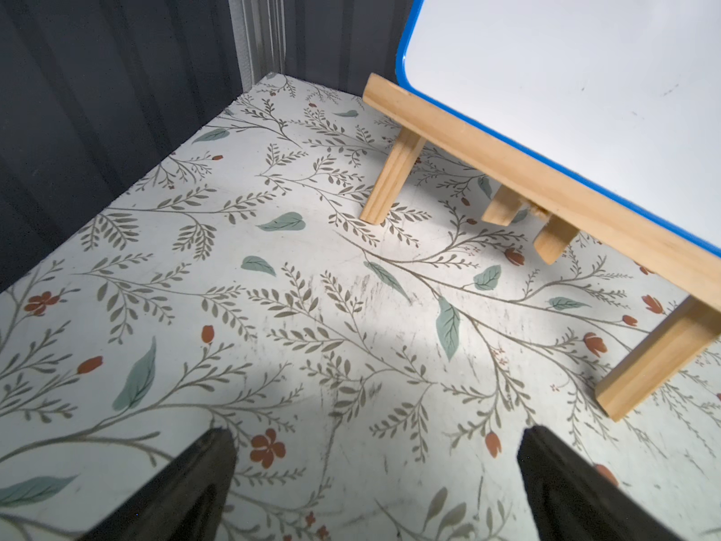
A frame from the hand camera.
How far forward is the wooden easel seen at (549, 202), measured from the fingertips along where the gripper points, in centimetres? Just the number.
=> 7.9
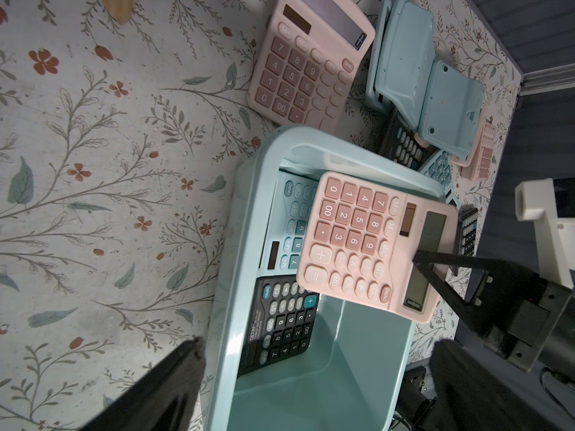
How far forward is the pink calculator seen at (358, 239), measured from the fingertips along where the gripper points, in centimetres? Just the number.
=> 14.3
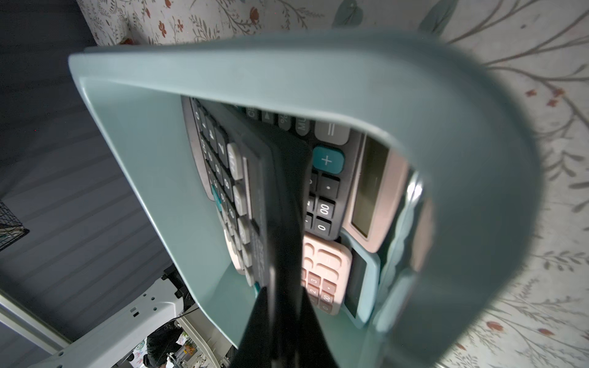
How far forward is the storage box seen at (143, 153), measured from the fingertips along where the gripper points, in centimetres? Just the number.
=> 9.6
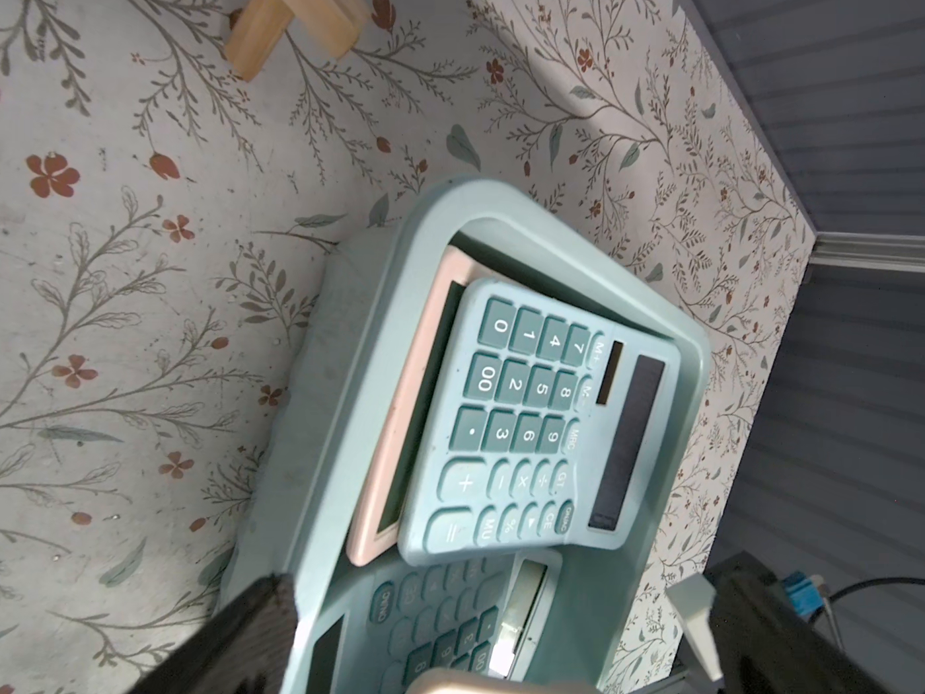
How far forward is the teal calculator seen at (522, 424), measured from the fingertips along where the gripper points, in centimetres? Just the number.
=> 10.4
